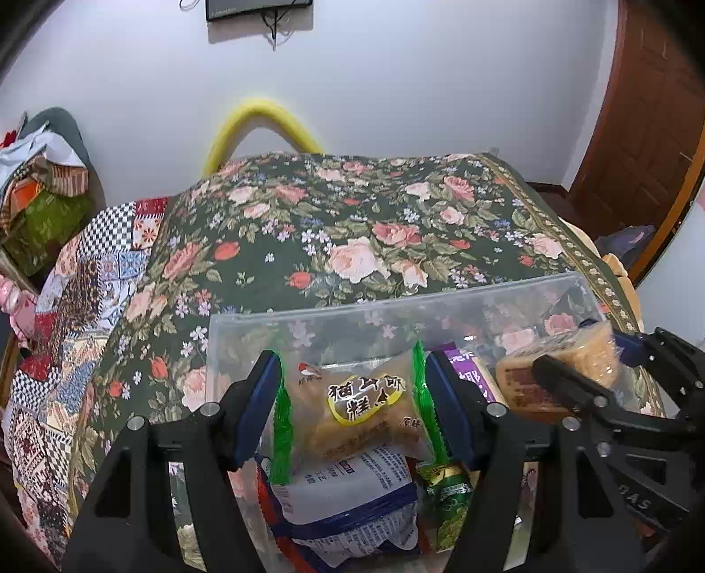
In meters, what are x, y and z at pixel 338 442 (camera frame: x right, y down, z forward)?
(-0.007, 0.077, 0.120)

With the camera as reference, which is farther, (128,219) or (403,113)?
(403,113)

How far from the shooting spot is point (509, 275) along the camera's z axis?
0.268 meters

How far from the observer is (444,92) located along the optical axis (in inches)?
39.78

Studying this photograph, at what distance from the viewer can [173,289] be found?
0.780 ft

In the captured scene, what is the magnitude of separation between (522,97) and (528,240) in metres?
1.423

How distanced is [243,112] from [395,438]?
1.214 meters

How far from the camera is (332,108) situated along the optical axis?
100.9cm

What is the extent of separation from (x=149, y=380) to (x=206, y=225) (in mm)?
211

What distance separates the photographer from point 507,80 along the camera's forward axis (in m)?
0.952

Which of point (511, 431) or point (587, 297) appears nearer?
point (511, 431)

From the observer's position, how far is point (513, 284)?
0.488 ft

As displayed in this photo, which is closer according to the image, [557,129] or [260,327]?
[260,327]

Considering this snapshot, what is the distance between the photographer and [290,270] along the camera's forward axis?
0.811 feet

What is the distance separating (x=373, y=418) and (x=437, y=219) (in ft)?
0.983

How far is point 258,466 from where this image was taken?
0.116 metres

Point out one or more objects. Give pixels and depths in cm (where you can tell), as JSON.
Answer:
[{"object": "flowered bedspread", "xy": [354, 229], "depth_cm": 29.0}, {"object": "wooden door", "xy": [644, 109]}, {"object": "green packet", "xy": [448, 492], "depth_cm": 11.9}, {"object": "cake packet", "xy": [358, 407], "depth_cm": 12.0}, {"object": "yellow foam tube", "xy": [260, 108], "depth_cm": 91.3}, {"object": "purple packet", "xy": [470, 372], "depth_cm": 16.0}]

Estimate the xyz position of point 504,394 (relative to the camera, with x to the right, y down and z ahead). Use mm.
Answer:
(101, 72, 152)
